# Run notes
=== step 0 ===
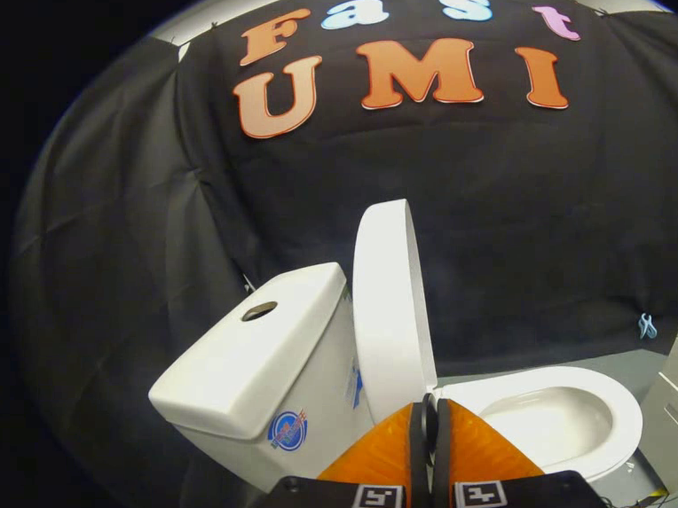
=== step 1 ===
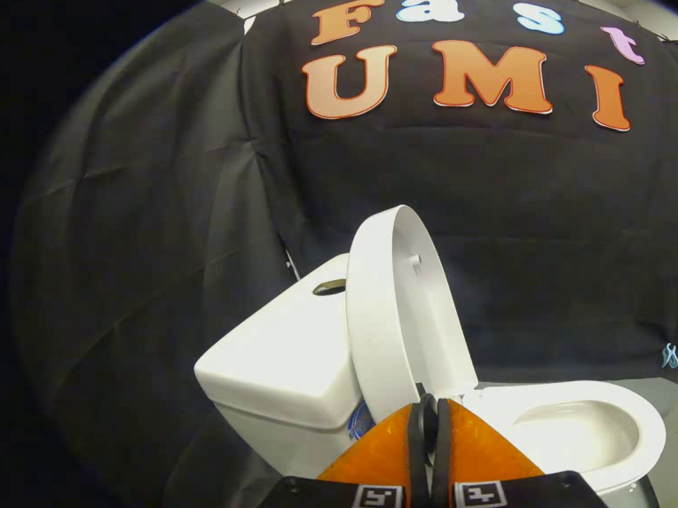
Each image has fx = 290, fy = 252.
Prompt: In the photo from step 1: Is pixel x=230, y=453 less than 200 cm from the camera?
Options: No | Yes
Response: Yes

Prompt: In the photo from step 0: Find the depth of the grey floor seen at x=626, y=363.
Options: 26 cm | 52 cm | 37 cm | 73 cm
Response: 73 cm

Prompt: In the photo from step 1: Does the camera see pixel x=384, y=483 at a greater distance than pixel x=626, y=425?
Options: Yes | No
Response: No

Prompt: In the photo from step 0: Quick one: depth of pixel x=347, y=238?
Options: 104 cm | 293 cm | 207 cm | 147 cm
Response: 104 cm

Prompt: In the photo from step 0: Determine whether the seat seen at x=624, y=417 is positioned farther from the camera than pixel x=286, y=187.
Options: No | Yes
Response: No

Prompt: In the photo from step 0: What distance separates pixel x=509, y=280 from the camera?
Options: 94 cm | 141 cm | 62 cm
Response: 94 cm

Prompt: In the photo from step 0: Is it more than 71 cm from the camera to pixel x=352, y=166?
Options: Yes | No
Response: Yes

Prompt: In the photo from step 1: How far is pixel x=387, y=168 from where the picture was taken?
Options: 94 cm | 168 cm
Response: 94 cm

